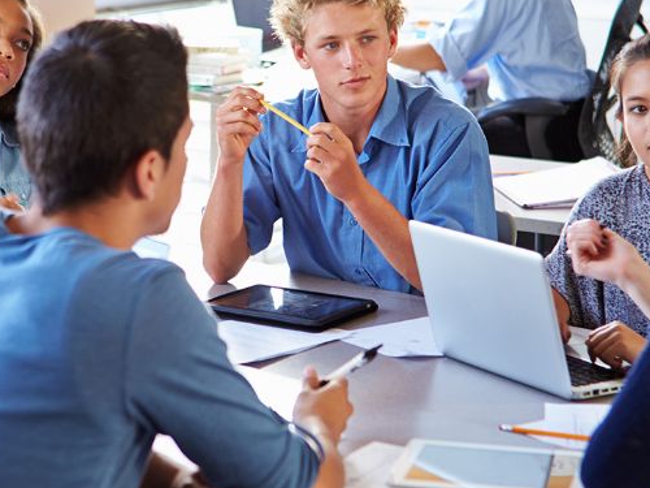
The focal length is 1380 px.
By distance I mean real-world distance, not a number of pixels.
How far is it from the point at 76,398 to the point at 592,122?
3.80m

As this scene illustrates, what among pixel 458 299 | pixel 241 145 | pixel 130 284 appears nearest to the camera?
pixel 130 284

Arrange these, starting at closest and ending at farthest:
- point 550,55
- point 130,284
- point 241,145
point 130,284, point 241,145, point 550,55

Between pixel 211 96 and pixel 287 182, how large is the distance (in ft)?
6.26

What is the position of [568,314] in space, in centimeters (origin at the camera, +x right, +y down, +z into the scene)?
(42, 12, 238)

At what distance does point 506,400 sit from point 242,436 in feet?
2.08

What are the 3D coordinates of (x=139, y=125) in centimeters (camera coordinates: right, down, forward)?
(-19, -12, 144)

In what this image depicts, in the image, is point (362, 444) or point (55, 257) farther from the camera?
point (362, 444)

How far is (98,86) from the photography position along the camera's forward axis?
142 centimetres

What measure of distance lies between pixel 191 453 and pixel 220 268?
1163mm

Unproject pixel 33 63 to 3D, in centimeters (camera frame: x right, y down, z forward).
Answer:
(-32, -20, 149)

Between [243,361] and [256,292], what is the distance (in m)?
0.40

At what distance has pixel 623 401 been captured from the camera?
5.18ft

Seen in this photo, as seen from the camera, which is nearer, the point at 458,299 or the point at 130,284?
the point at 130,284

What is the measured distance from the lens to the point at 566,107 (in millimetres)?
5037

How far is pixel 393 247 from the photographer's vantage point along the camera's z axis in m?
2.51

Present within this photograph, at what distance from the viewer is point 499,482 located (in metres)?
1.67

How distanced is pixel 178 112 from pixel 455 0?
17.6 feet

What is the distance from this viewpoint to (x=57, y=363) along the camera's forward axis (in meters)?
1.35

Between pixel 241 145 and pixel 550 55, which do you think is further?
pixel 550 55

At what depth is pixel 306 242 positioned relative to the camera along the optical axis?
279 cm

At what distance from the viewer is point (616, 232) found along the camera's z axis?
2.46 meters

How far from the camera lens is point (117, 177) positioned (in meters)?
1.45
